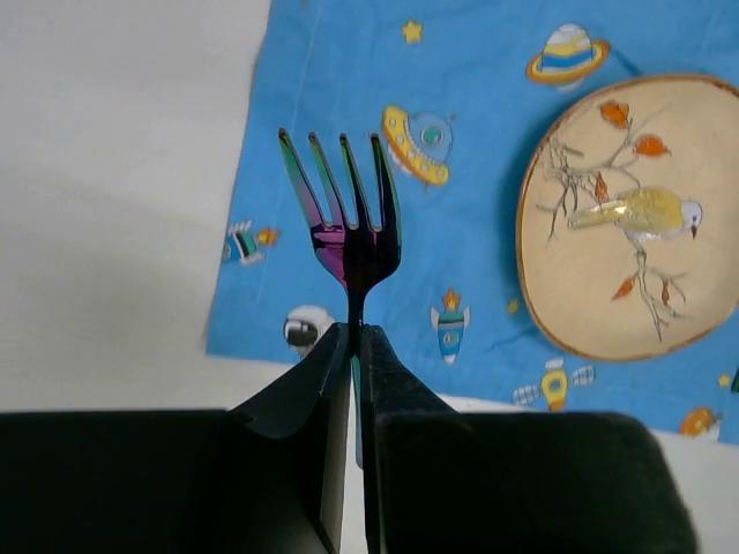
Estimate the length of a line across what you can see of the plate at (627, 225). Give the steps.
True span: about 19.1 cm
Edges: (627, 81), (627, 359)
Span in pixels = 359 - 81 = 278 px
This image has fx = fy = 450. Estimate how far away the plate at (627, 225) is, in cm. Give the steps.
Depth = focal length * true span / span in pixels = 450 * 19.1 / 278 = 30.9 cm
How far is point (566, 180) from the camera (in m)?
0.30
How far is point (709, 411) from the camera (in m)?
0.38
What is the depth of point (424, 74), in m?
0.27
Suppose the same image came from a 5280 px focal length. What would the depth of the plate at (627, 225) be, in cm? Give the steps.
Depth = focal length * true span / span in pixels = 5280 * 19.1 / 278 = 362.8 cm
